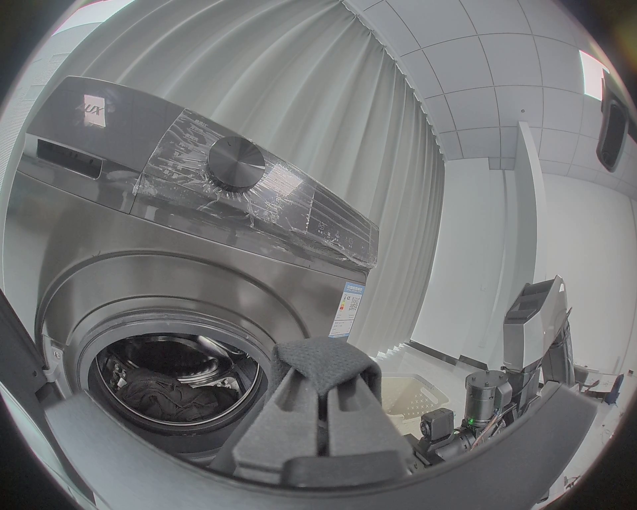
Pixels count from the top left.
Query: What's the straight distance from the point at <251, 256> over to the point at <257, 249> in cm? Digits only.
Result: 1.1
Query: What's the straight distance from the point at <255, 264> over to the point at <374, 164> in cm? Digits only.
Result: 104.1
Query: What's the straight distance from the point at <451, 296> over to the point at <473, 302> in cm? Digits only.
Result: 30.8
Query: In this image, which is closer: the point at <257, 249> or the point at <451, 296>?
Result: point at <257, 249>
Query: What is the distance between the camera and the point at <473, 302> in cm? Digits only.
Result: 165.4
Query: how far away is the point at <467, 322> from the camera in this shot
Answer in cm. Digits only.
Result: 164.5
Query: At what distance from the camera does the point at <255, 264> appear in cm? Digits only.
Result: 19.1
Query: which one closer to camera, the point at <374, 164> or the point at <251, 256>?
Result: point at <251, 256>
